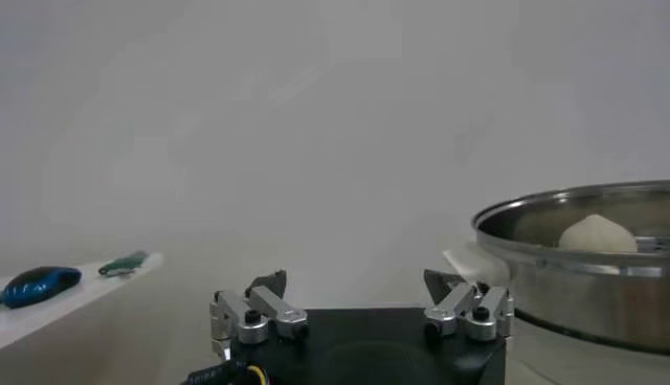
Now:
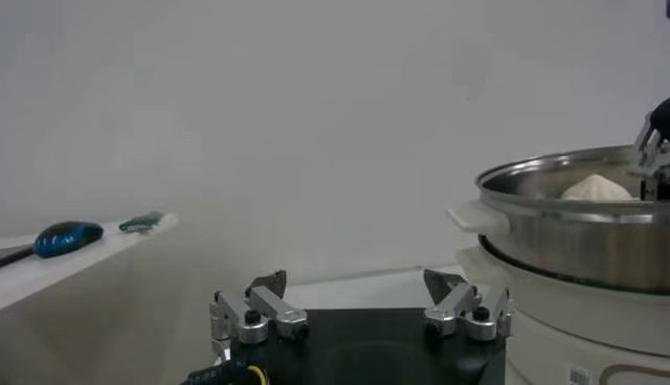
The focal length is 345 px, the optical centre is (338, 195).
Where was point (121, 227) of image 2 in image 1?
[101, 271]
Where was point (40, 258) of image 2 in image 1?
[8, 309]
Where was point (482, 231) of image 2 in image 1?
[479, 279]
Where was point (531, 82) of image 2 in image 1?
[523, 117]
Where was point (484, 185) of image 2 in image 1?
[480, 227]
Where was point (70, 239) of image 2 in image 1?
[43, 286]
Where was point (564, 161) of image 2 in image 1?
[562, 199]
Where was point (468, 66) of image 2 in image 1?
[460, 102]
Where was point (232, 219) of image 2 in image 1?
[222, 258]
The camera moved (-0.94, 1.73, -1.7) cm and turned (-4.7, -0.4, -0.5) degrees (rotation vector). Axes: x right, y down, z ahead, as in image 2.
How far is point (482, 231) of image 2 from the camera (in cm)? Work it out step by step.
Match in image 1: (479, 279)
Lens distortion: small
With the camera's turn undone = (479, 279) rotated by (4.7, 0.4, 0.5) degrees = (479, 251)
Parallax in y = 251 - 231 = 20 px
Pixels from centre = 251 - 195 = 56 px
Depth = (focal length * move down - pixels from centre * move ahead) / parallax = (345 * 1.73 - 56 * (-1.7)) / 20 = (596.85 - (-95.2)) / 20 = 692.05 / 20 = 34.6 cm
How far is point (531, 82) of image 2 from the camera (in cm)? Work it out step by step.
Match in image 1: (523, 117)
Lens distortion: small
With the camera's turn undone = (523, 117) rotated by (4.7, 0.4, 0.5) degrees = (531, 88)
Parallax in y = 88 - 82 = 6 px, too small to triangulate
Depth by eye: about 62.8 cm
